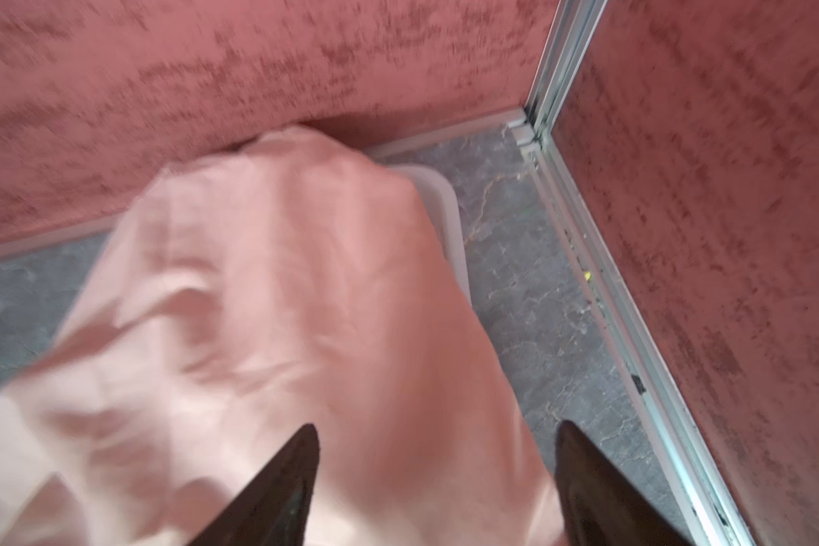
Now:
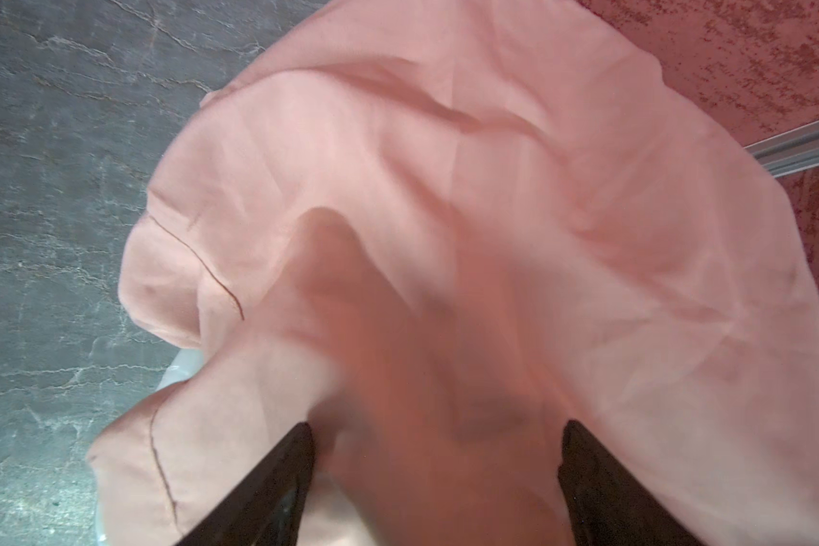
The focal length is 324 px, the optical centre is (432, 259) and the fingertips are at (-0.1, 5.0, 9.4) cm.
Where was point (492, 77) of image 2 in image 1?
[152, 278]
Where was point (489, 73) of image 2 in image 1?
[150, 276]
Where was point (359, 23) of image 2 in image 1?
[92, 294]
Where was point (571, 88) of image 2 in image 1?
[231, 228]
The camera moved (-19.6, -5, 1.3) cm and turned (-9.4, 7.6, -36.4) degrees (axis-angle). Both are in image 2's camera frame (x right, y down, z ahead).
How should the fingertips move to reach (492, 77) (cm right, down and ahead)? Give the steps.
Match in image 1: (152, 278)
Lens distortion: small
Corrected for the turn = (152, 278) rotated by (9.4, -7.6, 36.4) degrees = (123, 8)
Shift in x = 123 - 492 = -369 px
Pixels from centre = 123 - 432 = -309 px
Depth = (focal length · move right - pixels from centre · move ahead) / shift = (324 · (-19.6) - (-309) · 1.3) / (-369) = (-6350.4 - (-401.7)) / (-369) = -5948.7 / (-369) = 16.1 cm
Right of the camera ≈ 3.0 cm
Down from the camera ≈ -8.4 cm
From the fingertips = (right, down, depth) - fingertips = (3.0, -8.4, 16.1) - (-0.1, 5.0, 9.4) = (3.1, -13.4, 6.7) cm
If I closed now, would that point be between the fingertips? no
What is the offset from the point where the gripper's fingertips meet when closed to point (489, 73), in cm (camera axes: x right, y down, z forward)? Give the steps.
Match in image 1: (150, 276)
Lens distortion: small
Corrected for the turn = (150, 276) rotated by (9.4, -7.6, 36.4) degrees = (122, 5)
Shift in x = 122 - 489 = -367 px
Pixels from centre = 122 - 432 = -310 px
Depth = (focal length · move right - pixels from centre · move ahead) / shift = (324 · (-19.6) - (-310) · 1.3) / (-367) = (-6350.4 - (-403)) / (-367) = -5947.4 / (-367) = 16.2 cm
Right of the camera ≈ 2.9 cm
Down from the camera ≈ -8.7 cm
From the fingertips = (right, down, depth) - fingertips = (2.9, -8.7, 16.2) - (-0.1, 5.0, 9.4) = (3.0, -13.7, 6.8) cm
If I closed now, would that point be between the fingertips? no
